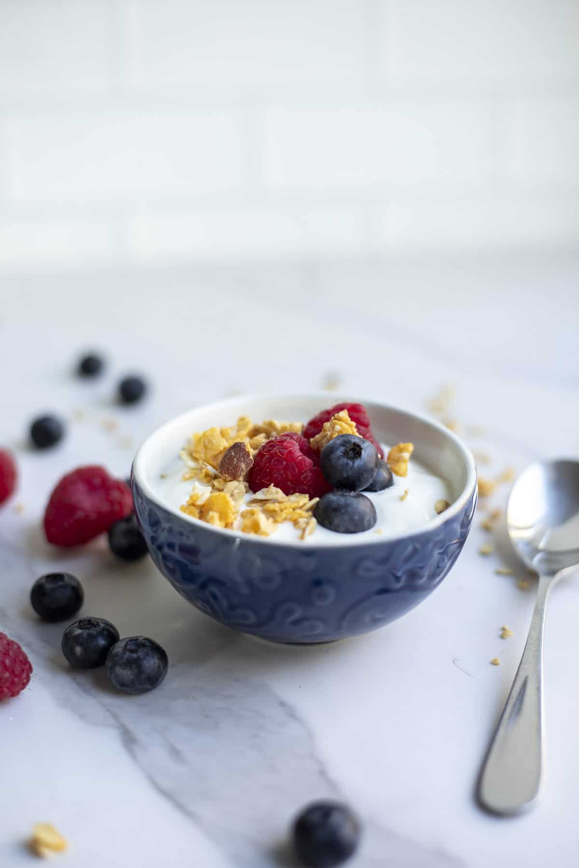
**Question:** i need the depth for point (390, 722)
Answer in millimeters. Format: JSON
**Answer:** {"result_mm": 393}

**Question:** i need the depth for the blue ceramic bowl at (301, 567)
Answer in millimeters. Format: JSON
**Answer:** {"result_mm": 376}

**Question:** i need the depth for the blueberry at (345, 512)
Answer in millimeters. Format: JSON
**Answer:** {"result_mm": 394}

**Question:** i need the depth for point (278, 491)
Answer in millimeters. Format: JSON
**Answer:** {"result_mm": 412}

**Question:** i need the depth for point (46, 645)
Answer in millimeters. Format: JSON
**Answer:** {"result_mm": 429}

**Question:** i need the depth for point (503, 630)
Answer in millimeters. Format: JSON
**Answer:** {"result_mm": 430}

